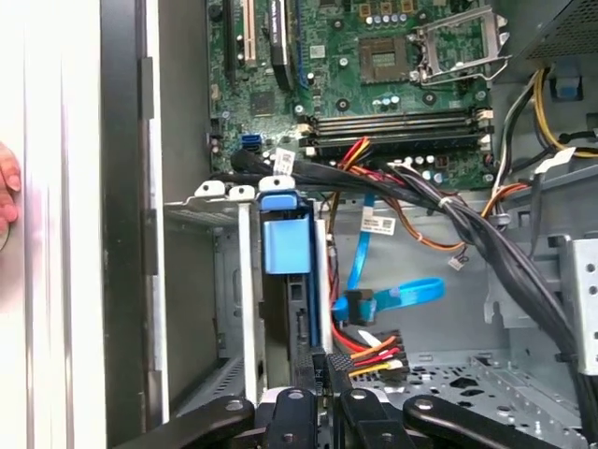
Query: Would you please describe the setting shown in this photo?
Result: It shows the inside of an open computer case with a green circuit board and bundles of cables.
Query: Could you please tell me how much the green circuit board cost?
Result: Can't tell from the photo
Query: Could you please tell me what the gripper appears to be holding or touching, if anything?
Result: Possibly the blue-tabbed drive caddy; it's unclear
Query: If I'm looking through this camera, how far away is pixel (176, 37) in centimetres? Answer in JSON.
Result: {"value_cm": 25}
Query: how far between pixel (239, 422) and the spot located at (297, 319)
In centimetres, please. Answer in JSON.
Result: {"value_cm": 9}
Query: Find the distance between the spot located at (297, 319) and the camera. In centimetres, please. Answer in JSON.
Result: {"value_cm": 18}
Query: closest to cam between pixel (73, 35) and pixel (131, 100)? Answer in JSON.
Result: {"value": "pixel (131, 100)"}
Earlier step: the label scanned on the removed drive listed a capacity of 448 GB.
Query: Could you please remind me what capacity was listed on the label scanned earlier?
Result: The scanned label listed a capacity of 448 GB.
